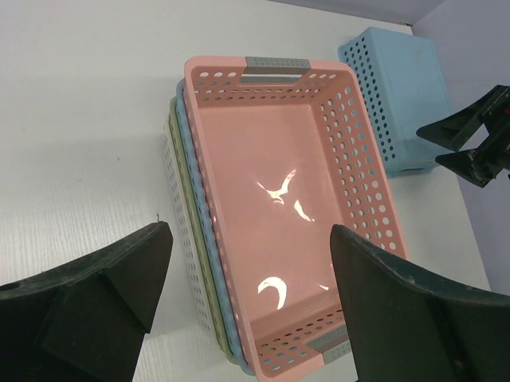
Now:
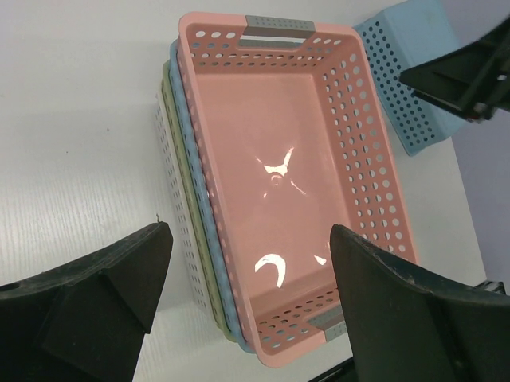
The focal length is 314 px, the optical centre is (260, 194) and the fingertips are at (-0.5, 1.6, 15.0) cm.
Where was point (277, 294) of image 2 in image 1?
[278, 317]
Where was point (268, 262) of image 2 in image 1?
[270, 285]
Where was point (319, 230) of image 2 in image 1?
[319, 254]
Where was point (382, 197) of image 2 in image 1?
[378, 221]
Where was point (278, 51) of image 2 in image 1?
[277, 86]
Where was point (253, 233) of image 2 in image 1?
[254, 257]
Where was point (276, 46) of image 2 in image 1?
[274, 82]
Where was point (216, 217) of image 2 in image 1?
[218, 243]
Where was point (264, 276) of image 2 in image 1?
[265, 299]
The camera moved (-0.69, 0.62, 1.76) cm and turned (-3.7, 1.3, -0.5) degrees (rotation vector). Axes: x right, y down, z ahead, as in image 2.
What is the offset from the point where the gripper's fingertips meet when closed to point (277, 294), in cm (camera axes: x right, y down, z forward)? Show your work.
Match in image 1: (278, 317)
Lens distortion: small
With the camera's turn undone = (278, 317) rotated by (3.7, -1.3, 0.5) degrees = (270, 294)
Parallax in x = 270 - 277 = -7 px, too small to triangulate
Depth by eye ≈ 34.8 cm
Right of the camera = (x - centre x) * depth / focal length = (277 - 260) * 34.8 / 314 = 1.9 cm
Down from the camera = (y - centre y) * depth / focal length = (294 - 194) * 34.8 / 314 = 11.1 cm
Offset = (right, down, depth) - fingertips = (1.9, 11.1, 34.8) - (-0.5, 1.6, 15.0) = (2.4, 9.5, 19.8) cm
Between the fingers? no
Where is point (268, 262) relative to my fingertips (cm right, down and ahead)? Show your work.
Match in image 1: (270, 285)
Lens distortion: small
With the camera's turn undone = (270, 285) rotated by (3.7, -1.3, 0.5) degrees = (262, 263)
Parallax in x = 262 - 268 = -6 px, too small to triangulate
Depth by eye ≈ 35.3 cm
Right of the camera = (x - centre x) * depth / focal length = (268 - 260) * 35.3 / 314 = 0.9 cm
Down from the camera = (y - centre y) * depth / focal length = (262 - 194) * 35.3 / 314 = 7.6 cm
Offset = (right, down, depth) - fingertips = (0.9, 7.6, 35.3) - (-0.5, 1.6, 15.0) = (1.4, 6.0, 20.3) cm
Between the fingers? no
